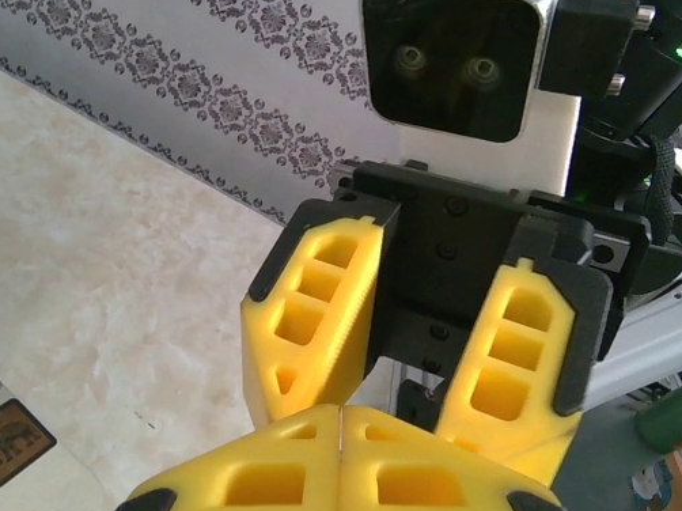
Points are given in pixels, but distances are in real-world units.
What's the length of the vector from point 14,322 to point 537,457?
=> 17.8 inches
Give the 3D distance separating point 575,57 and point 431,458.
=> 3.7 inches
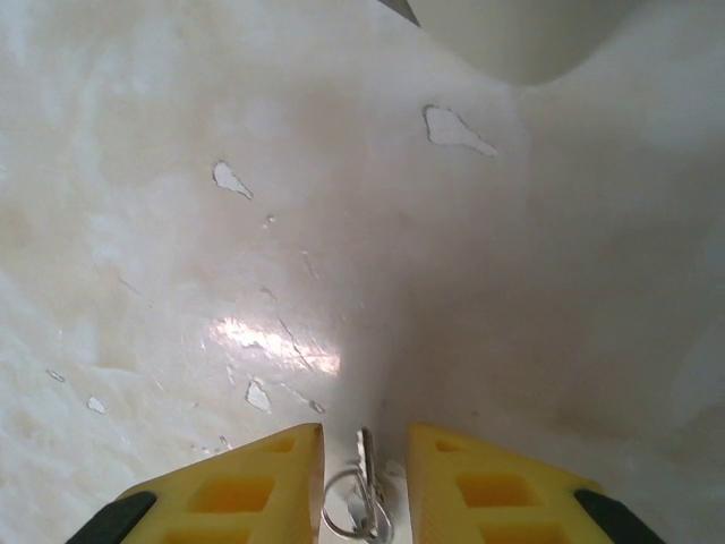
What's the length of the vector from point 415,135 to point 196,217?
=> 2.2 inches
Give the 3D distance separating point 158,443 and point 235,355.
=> 1.6 inches
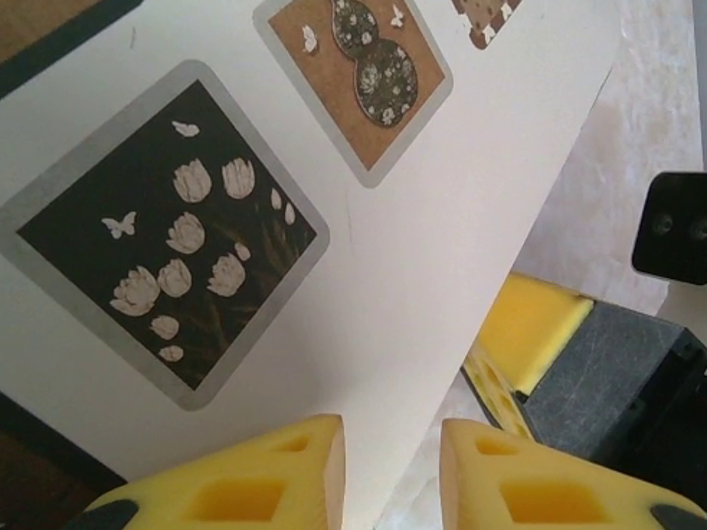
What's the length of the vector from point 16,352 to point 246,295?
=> 1.3 inches
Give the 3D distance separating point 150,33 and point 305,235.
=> 1.5 inches
